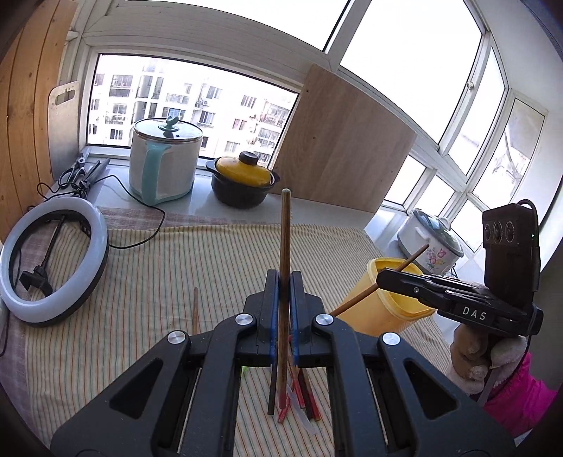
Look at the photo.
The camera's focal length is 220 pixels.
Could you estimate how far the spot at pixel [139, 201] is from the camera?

0.40 m

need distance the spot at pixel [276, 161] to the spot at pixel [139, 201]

0.39 m

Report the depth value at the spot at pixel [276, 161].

0.62 m

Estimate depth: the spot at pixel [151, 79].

0.42 m

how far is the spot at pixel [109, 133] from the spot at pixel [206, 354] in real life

0.70 m

